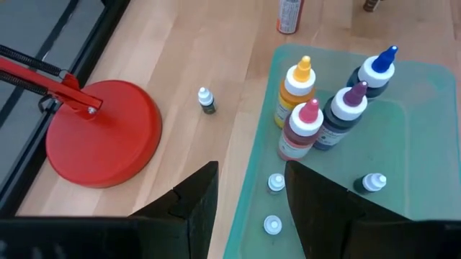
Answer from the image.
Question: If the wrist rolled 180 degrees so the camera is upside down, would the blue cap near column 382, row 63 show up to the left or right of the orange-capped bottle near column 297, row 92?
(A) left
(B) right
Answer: (A) left

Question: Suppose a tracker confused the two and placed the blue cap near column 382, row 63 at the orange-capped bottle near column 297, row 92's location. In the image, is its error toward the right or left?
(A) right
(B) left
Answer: (B) left

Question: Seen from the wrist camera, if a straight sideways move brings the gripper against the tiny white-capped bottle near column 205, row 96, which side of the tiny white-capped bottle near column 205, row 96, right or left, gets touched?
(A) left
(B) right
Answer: (B) right

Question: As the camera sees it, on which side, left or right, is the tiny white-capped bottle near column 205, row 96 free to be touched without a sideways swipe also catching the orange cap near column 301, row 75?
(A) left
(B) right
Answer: (A) left

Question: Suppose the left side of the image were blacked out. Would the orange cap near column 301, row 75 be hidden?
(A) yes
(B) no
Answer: (B) no

